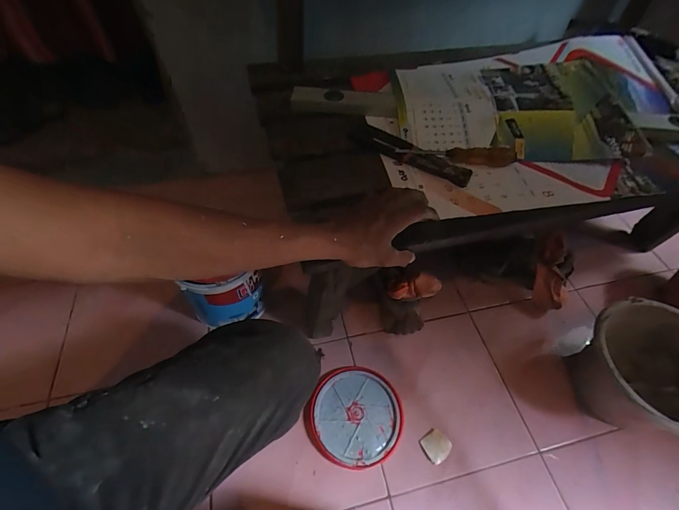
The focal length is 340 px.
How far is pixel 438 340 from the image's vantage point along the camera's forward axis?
30.16 inches

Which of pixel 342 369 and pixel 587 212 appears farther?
pixel 342 369

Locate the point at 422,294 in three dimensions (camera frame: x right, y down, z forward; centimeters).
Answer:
(17.9, 8.4, 72.8)

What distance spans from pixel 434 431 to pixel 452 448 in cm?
4.2

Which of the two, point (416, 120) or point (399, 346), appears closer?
point (416, 120)

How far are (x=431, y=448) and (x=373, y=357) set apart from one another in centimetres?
20.1

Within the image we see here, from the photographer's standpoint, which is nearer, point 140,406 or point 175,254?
point 175,254

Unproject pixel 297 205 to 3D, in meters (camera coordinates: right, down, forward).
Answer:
(-0.065, -0.077, 0.526)

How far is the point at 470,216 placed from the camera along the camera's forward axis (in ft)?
1.651

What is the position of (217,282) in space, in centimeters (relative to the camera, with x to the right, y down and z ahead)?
(-22.0, 5.0, 61.0)

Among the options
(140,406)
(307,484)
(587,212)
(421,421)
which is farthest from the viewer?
(421,421)

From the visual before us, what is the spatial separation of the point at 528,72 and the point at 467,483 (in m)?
0.816

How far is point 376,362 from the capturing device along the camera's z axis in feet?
2.417

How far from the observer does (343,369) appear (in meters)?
0.718

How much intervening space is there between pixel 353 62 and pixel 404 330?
0.651 meters

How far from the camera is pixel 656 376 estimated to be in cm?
66.9

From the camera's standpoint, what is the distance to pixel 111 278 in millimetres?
288

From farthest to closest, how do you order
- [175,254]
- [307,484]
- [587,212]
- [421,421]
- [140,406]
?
[421,421] > [307,484] > [587,212] > [140,406] > [175,254]

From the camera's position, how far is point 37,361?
0.725 metres

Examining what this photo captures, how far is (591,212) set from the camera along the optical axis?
54.3 centimetres

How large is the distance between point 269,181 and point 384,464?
2.435 feet

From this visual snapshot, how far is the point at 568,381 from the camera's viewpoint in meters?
0.734

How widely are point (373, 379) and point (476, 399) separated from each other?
21.5 centimetres
